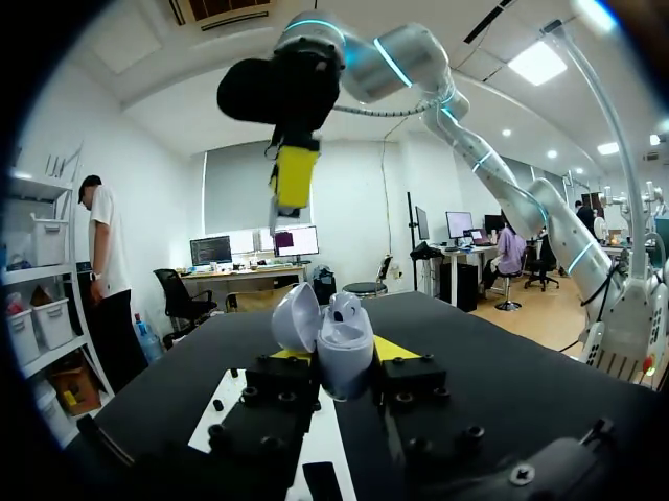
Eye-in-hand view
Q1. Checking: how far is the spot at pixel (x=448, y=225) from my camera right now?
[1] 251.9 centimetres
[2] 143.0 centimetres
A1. 1

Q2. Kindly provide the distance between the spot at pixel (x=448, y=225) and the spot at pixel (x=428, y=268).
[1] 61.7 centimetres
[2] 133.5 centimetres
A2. 1

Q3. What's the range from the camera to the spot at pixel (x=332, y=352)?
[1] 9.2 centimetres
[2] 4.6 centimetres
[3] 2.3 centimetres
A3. 1

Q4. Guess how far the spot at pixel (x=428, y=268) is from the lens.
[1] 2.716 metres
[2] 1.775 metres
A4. 1

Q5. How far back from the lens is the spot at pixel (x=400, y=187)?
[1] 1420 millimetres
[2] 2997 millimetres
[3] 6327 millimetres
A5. 2

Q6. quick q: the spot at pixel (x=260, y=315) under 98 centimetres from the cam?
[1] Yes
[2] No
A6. 1

